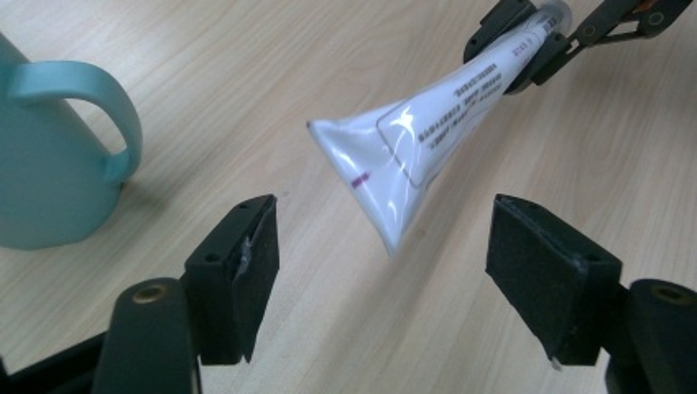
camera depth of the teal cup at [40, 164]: 15.2 cm
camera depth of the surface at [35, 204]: 16.2 cm
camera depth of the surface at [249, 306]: 7.9 cm
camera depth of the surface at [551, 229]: 7.9 cm
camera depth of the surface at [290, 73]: 25.9 cm
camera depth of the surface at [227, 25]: 27.7 cm
